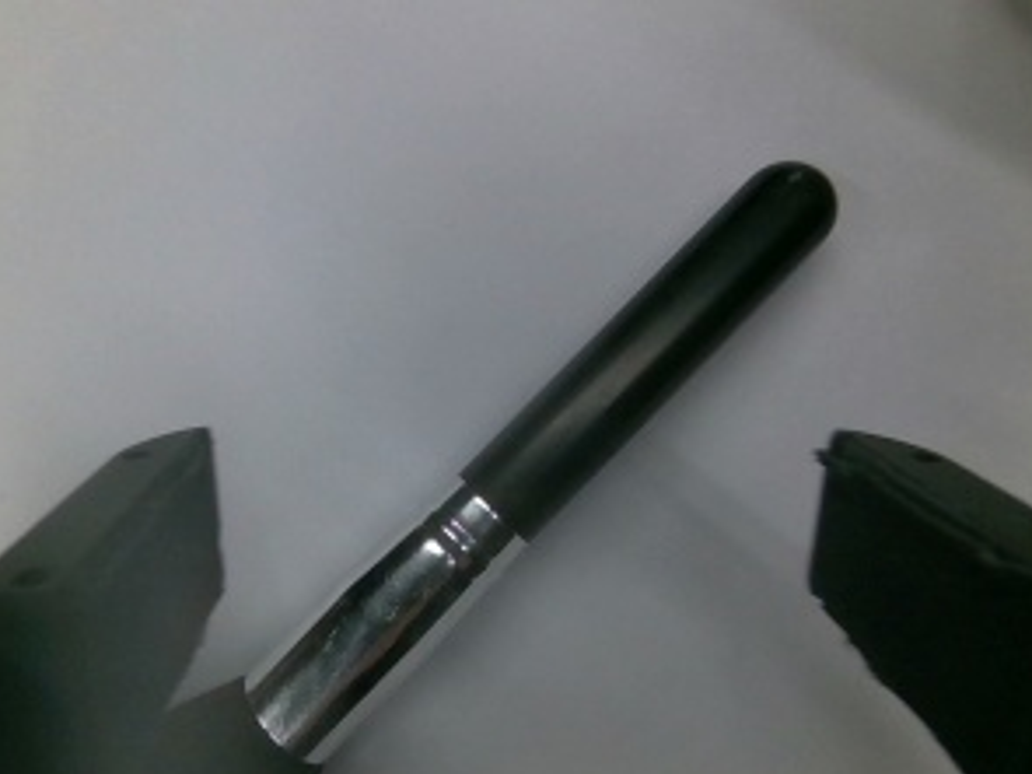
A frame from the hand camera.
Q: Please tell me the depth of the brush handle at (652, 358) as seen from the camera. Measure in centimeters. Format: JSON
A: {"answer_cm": 12.4}
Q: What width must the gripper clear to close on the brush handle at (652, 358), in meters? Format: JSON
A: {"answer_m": 0.016}
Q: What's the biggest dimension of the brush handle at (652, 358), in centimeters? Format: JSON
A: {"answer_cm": 7.6}
